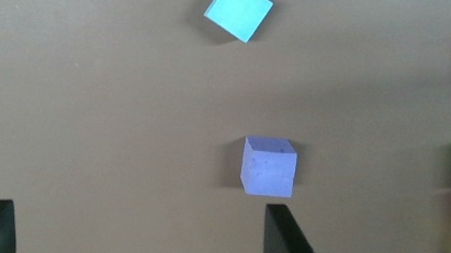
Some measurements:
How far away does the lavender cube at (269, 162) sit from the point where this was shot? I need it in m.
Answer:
The depth is 0.551 m.
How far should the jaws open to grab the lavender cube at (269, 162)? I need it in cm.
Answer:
Roughly 6.7 cm.
